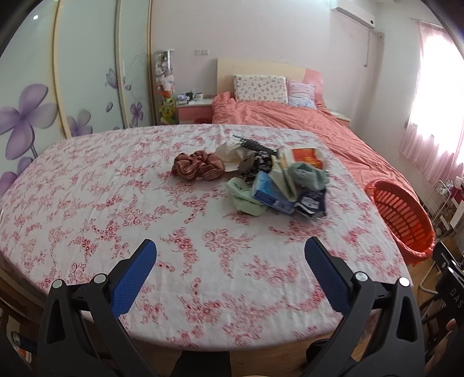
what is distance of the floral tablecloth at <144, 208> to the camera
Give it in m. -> About 0.270 m
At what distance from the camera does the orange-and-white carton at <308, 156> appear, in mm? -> About 334 mm
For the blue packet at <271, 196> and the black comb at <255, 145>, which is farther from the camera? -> The black comb
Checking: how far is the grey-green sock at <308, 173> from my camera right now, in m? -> About 0.251 m
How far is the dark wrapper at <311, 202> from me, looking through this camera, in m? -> About 0.266 m
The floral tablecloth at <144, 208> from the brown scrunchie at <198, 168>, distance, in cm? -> About 11.8 cm
